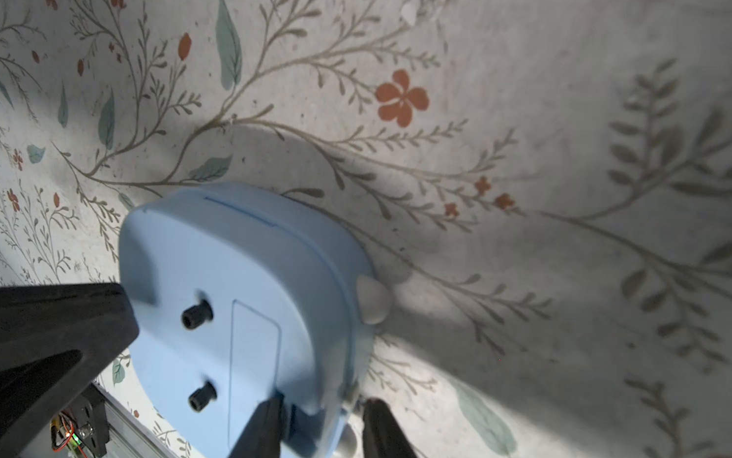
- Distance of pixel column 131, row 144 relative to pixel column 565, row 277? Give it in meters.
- 0.185 meters
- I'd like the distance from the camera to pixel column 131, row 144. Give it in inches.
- 6.0 inches
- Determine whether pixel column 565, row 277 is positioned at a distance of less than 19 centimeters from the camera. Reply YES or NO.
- YES
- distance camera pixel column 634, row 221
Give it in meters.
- 0.082 meters
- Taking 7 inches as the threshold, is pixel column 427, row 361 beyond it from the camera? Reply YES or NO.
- NO
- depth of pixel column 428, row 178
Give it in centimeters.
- 9.8 centimeters
